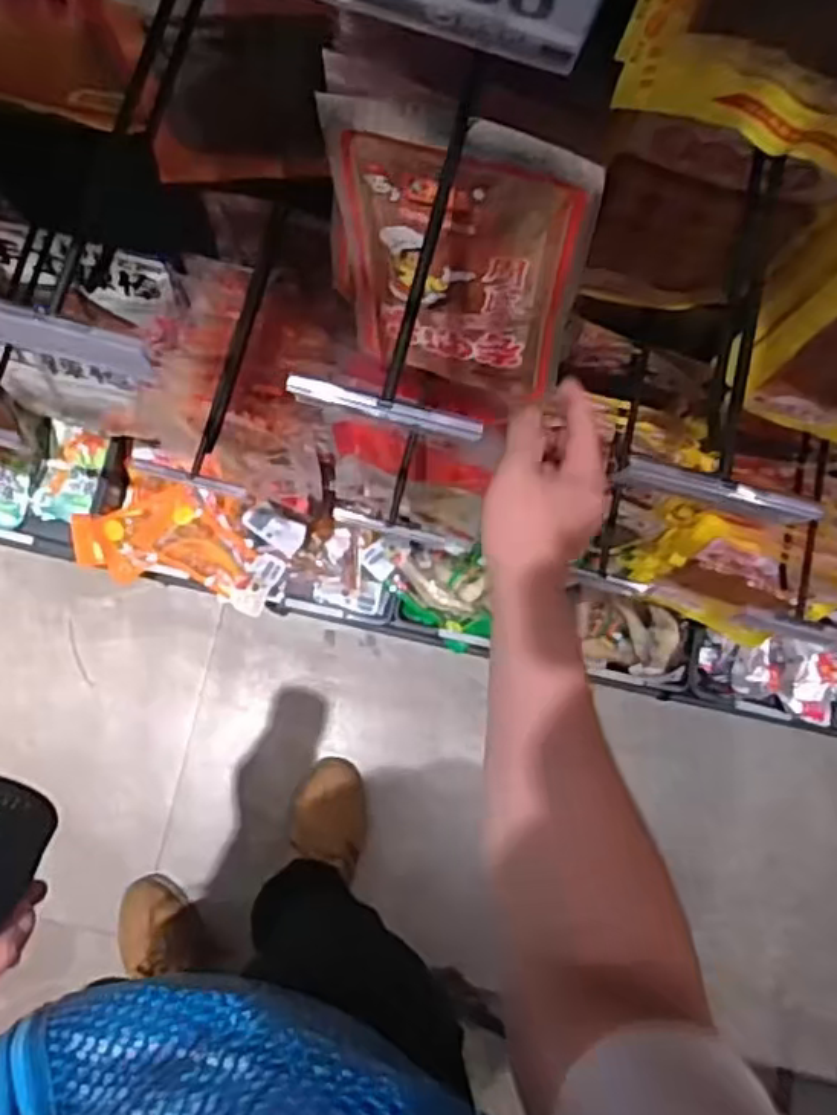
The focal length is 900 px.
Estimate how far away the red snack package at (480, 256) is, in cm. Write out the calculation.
Edge pixels: (498, 125), (498, 403)
Actual size ≈ 20.0 cm
Size in the image = 403 - 125 = 278 px
Distance = focal length × actual size / size in the image = 900 × 20.0 / 278 = 64.7 cm
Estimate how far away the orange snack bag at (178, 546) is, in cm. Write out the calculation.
Edge pixels: (74, 515), (286, 568)
Actual size ≈ 29.7 cm
Size in the image = √((286 - 74)² + (568 - 515)²) = 219 px
Distance = focal length × actual size / size in the image = 900 × 29.7 / 219 = 122.1 cm
